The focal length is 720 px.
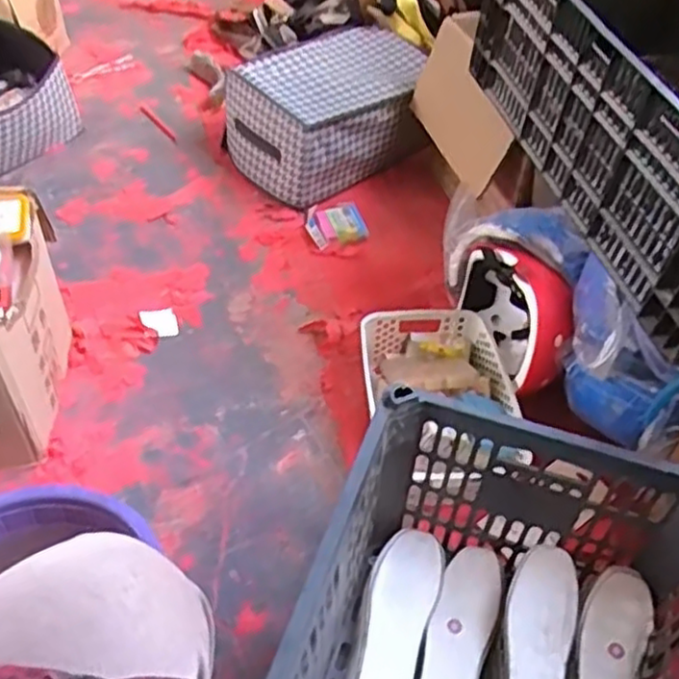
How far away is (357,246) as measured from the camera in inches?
52.47

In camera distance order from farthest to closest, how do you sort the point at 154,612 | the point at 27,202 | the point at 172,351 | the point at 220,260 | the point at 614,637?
the point at 220,260 → the point at 172,351 → the point at 27,202 → the point at 614,637 → the point at 154,612

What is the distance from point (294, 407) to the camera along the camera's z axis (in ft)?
3.507

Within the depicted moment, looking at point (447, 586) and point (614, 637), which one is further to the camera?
point (447, 586)

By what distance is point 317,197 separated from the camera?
1423 millimetres

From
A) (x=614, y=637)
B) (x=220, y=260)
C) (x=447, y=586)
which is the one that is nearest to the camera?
(x=614, y=637)

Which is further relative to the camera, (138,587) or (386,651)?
(386,651)

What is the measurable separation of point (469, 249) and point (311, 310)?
0.964 feet

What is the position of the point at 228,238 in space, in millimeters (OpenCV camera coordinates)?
(-208, -190, 1340)

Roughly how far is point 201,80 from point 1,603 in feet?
5.342

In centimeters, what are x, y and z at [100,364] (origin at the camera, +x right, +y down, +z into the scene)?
(-37.0, 3.8, 110.7)

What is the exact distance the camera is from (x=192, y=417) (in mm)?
1044

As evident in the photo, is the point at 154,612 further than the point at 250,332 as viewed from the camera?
No

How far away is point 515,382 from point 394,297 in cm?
33.9

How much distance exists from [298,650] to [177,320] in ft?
2.301

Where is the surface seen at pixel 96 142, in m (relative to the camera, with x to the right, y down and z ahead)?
(-0.548, -0.444, 1.614)

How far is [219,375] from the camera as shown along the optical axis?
1106 millimetres

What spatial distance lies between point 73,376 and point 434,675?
2.214 feet

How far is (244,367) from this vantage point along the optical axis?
111.4 cm

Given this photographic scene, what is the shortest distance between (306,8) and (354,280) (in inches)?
32.27

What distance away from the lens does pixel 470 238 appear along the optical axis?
110.5 centimetres

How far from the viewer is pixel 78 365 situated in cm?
110.1

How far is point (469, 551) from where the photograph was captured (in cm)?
84.1
